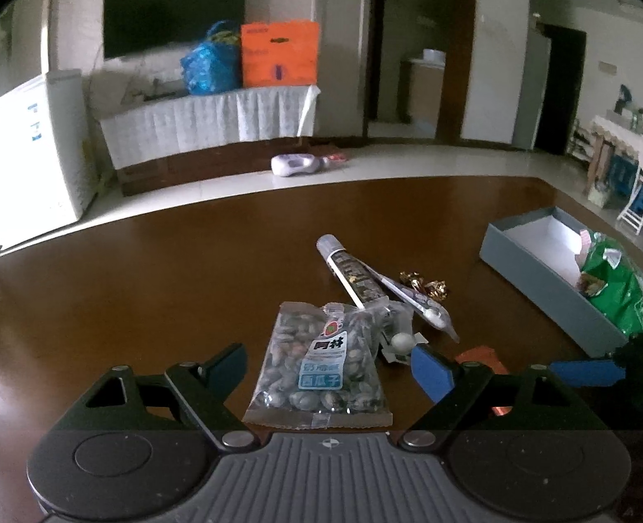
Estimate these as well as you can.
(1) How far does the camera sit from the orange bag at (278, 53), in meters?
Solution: 1.366
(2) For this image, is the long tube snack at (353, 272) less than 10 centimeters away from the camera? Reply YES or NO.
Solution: NO
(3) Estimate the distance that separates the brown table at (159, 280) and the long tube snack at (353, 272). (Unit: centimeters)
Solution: 18.3
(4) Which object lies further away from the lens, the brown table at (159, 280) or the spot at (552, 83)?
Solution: spot at (552, 83)
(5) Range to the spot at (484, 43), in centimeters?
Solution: 194.9
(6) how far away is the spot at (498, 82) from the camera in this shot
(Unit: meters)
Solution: 2.223
